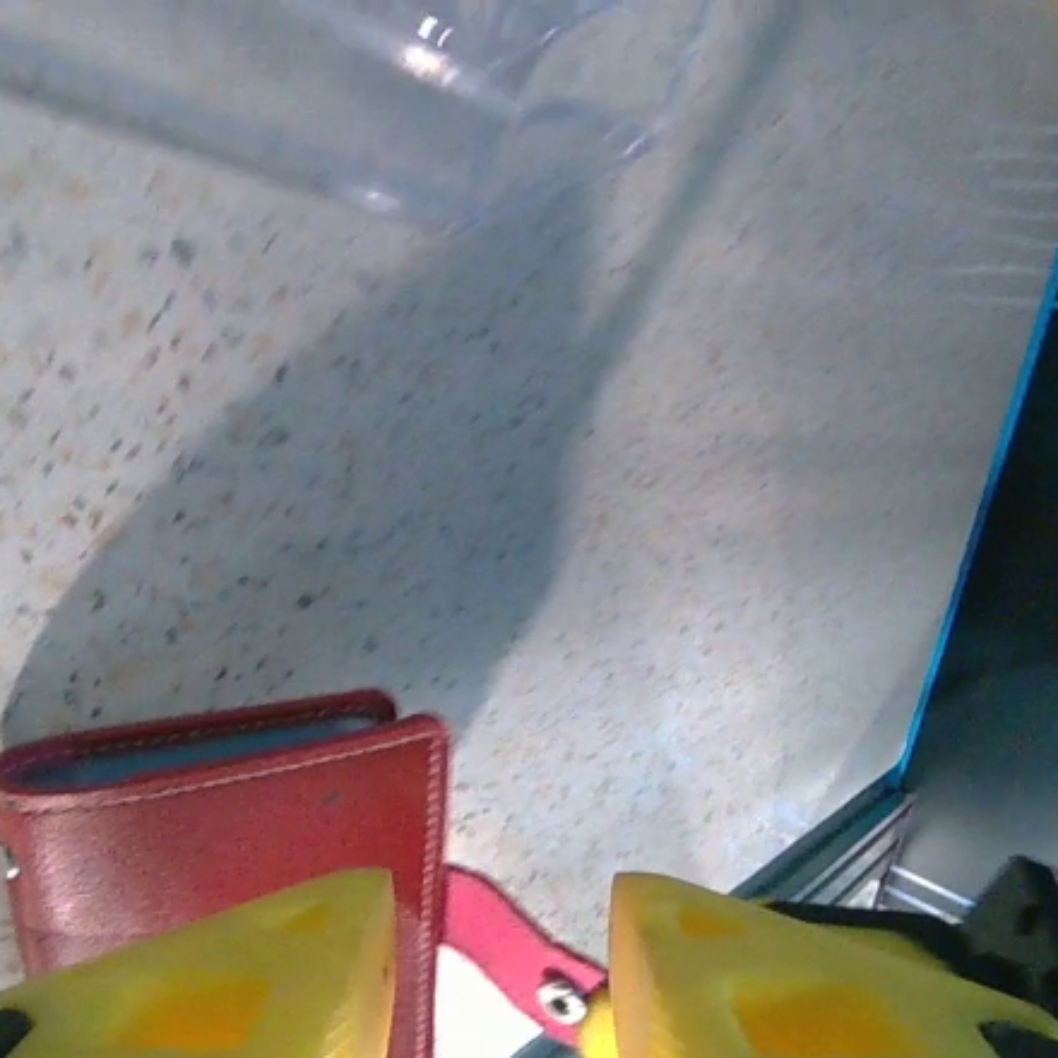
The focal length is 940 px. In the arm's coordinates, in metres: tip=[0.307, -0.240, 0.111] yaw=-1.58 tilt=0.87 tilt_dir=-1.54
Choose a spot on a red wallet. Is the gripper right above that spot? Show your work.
Red wallet: at (147, 828)
Going straight down, the gripper lands at: (33, 611)
Gap right in the image ≈ 0.000 m
Gap up in the image ≈ -0.033 m
Image right, in the arm's axes = (cos(yaw), sin(yaw)) = (cos(-1.58), sin(-1.58)) = (-0.009, -1.000)
Image up, in the arm's axes = (-sin(yaw), cos(yaw)) = (1.000, -0.009)
Move = gap right * image right + gap up * image up = 0.000 * (-0.009, -1.000) + (-0.033) * (1.000, -0.009) = (-0.033, 0.000) m
Target = tip + move = (0.307, -0.240) + (-0.033, 0.000) = (0.274, -0.240) m
Length of the move = sqrt((-0.033)^2 + 0.000^2) = 0.033 m
Lined up (within 0.02 m)? 0.033 >= 0.02, so no
